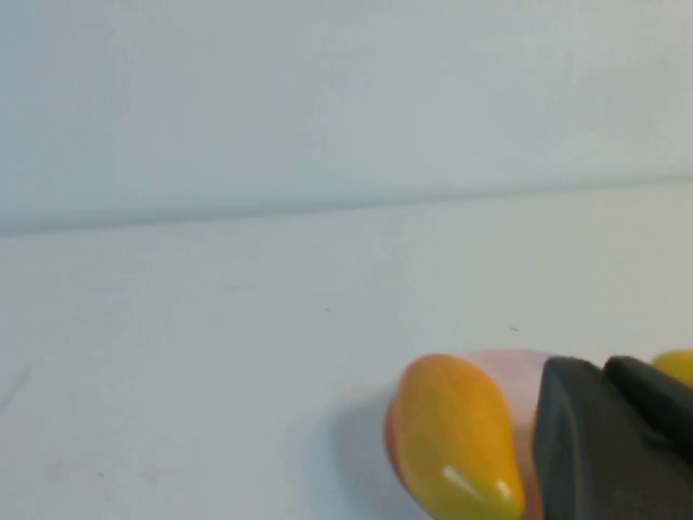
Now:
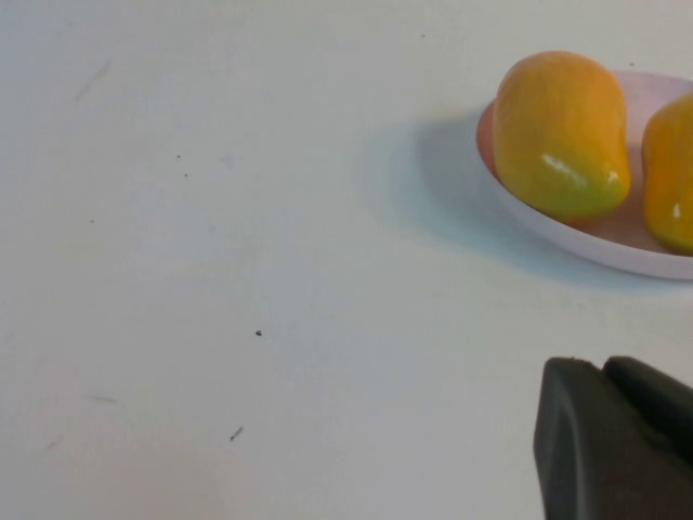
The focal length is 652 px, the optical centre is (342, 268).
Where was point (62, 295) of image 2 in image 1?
out of view
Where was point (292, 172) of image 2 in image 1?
[213, 483]
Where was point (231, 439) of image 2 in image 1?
out of view
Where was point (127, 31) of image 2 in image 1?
[51, 327]
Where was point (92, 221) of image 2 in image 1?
out of view
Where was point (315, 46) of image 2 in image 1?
[233, 329]
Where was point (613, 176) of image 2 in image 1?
[507, 492]
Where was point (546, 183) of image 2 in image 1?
[448, 499]
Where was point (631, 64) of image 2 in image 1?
[514, 332]
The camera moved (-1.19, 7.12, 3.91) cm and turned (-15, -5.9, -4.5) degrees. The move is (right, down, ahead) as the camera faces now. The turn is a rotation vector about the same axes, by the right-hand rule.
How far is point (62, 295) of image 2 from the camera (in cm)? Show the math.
Same point in image 1: out of view, so can't triangulate
Depth by eye ≈ 30.7 cm
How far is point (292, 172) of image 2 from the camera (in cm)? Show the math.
Same point in image 1: (213, 483)
Lens distortion: small
With the camera's turn undone = (213, 483) rotated by (15, 5.9, 4.5) degrees = (277, 296)
Parallax in y = 296 - 172 = 124 px
Pixels from centre = 296 - 268 = 28 px
Depth = (focal length · move down - pixels from centre · move ahead) / parallax = (652 · 7.12 - 28 · 3.91) / 124 = (4642.24 - 109.48) / 124 = 4532.76 / 124 = 36.6 cm
